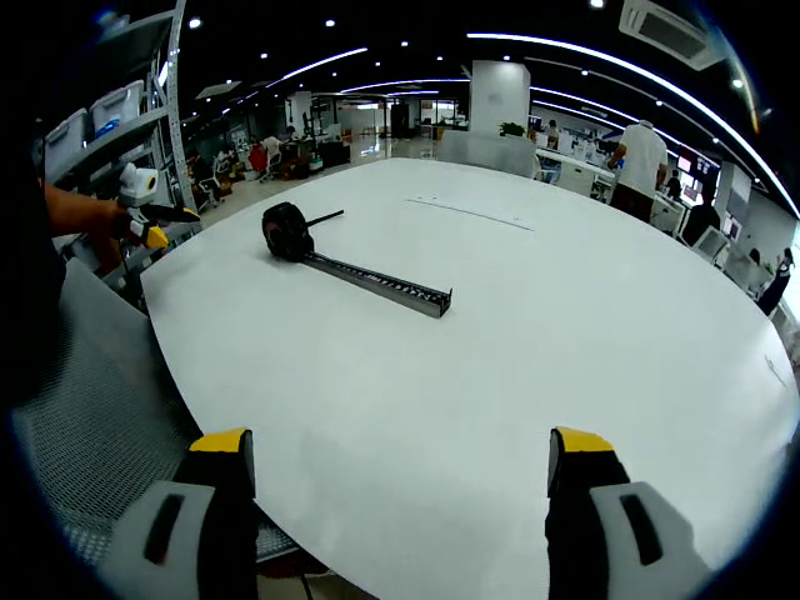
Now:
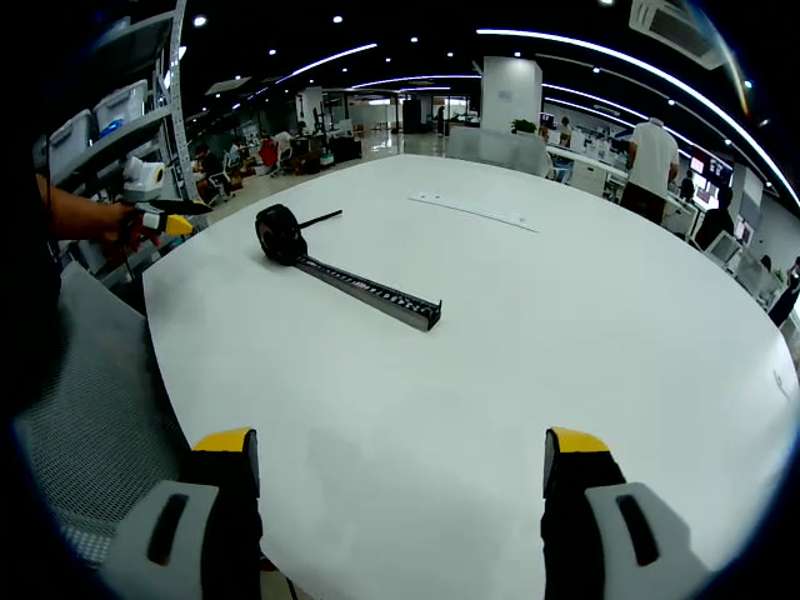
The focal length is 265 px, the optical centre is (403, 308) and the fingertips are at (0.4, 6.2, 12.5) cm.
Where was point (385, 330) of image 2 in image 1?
[395, 320]
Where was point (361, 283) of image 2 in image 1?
[372, 276]
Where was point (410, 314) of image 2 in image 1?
[422, 302]
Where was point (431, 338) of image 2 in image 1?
[443, 324]
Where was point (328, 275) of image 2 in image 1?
[338, 270]
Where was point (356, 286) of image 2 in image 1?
[367, 279]
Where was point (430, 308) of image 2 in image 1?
[441, 296]
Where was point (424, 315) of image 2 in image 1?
[436, 303]
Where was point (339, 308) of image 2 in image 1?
[349, 300]
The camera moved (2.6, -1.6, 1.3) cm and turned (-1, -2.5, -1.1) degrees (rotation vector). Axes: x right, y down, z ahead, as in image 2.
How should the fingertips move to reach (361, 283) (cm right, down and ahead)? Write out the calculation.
Match in image 1: (372, 276)
Lens distortion: small
Without the rotation = (372, 276) rotated by (1, 2.5, 1.1) degrees = (384, 271)
Shift in x = 384 − 361 = 23 px
Pixels from centre = 384 − 403 = -19 px
Depth = (focal length × move right − pixels from centre × move ahead) / shift = (265 × 2.6 − (-19) × 1.3) / 23 = (689 − (-24.7)) / 23 = 713.7 / 23 = 31.0 cm
Right of the camera ≈ -4.9 cm
Down from the camera ≈ -3.1 cm
Offset = (right, down, depth) − fingertips = (-4.9, -3.1, 31.0) − (0.4, 6.2, 12.5) = (-5.3, -9.3, 18.5) cm
Between the fingers? no
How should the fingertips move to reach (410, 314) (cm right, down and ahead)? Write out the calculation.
Match in image 1: (422, 302)
Lens distortion: small
Without the rotation = (422, 302) rotated by (1, 2.5, 1.1) degrees = (434, 298)
Shift in x = 434 − 410 = 24 px
Pixels from centre = 434 − 403 = 31 px
Depth = (focal length × move right − pixels from centre × move ahead) / shift = (265 × 2.6 − 31 × 1.3) / 24 = (689 − 40.3) / 24 = 648.7 / 24 = 27.0 cm
Right of the camera = (x − centre x) × depth / focal length = (410 − 403) × 27.0 / 265 = 0.7 cm
Down from the camera = (y − centre y) × depth / focal length = (314 − 308) × 27.0 / 265 = 0.6 cm
Offset = (right, down, depth) − fingertips = (0.7, 0.6, 27.0) − (0.4, 6.2, 12.5) = (0.3, -5.6, 14.5) cm
Between the fingers? no
